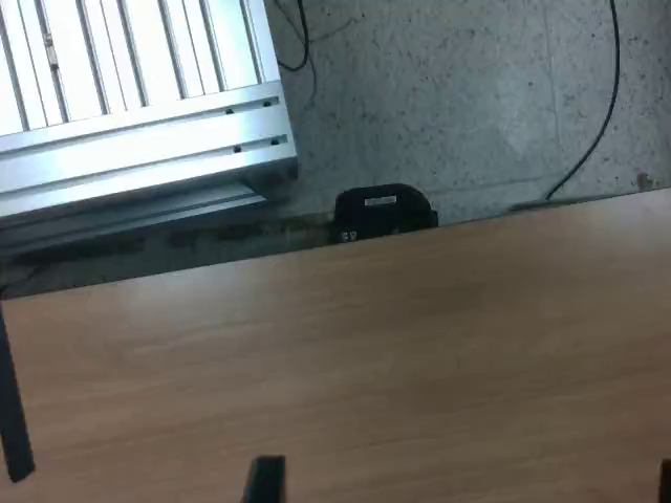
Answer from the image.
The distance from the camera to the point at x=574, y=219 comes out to 23 inches.
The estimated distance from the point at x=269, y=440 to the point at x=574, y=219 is 13 inches.
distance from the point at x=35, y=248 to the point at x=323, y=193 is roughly 21 inches
